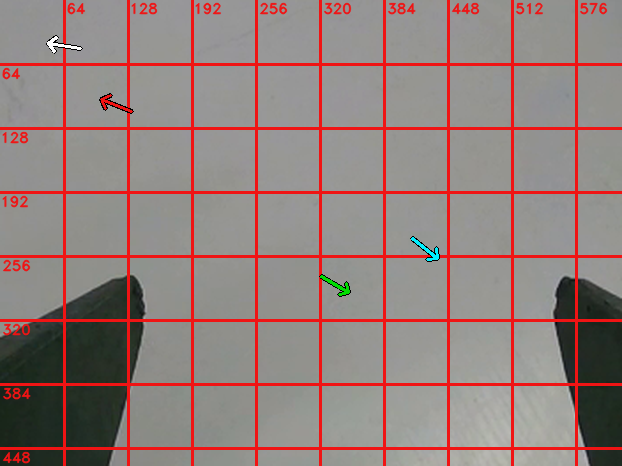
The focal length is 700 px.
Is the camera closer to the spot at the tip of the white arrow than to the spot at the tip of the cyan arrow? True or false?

false

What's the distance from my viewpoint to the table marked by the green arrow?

41.1 centimetres

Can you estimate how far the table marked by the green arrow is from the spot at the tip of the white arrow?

27.6 centimetres

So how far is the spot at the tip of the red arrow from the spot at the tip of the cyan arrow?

24.6 centimetres

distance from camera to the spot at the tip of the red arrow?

47.1 centimetres

